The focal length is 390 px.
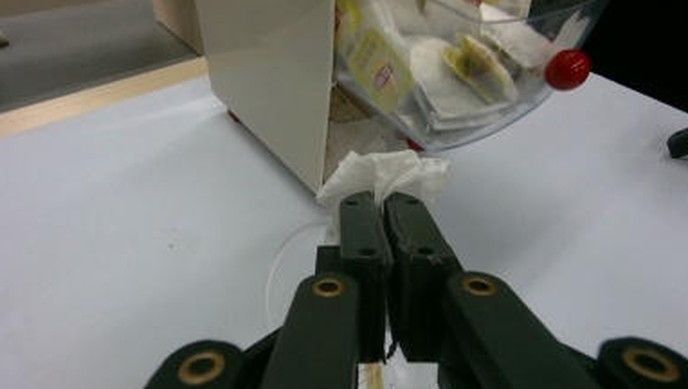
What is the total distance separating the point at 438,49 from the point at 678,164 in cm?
32.4

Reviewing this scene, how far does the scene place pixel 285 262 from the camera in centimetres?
24.6

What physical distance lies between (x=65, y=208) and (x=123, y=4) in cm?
230.2

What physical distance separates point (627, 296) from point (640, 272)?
27 mm

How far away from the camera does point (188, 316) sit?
0.708 feet

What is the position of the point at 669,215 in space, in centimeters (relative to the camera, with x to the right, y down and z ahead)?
(26.0, 1.7, 30.7)

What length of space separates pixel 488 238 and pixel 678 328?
0.121 meters

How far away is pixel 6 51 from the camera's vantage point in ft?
5.426

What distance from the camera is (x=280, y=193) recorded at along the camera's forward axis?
287 millimetres

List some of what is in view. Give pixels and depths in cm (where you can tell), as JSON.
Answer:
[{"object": "cream dispenser", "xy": [267, 62], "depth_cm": 24.1}, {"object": "clear glass cup", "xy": [283, 262]}, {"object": "red knob", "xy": [568, 69], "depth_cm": 16.2}, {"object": "white tea bag", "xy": [386, 171], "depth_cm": 12.8}]

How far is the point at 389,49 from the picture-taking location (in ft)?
0.549

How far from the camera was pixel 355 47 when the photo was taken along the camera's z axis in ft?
0.592

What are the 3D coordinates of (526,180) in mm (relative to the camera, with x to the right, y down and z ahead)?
(151, -11, 320)

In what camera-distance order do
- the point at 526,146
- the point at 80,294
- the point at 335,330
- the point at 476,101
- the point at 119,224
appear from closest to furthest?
1. the point at 335,330
2. the point at 476,101
3. the point at 80,294
4. the point at 119,224
5. the point at 526,146

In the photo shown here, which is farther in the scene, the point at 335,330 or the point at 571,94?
the point at 571,94

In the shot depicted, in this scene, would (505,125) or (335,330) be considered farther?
(505,125)

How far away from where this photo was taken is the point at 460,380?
0.233 ft

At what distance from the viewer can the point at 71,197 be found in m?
0.269
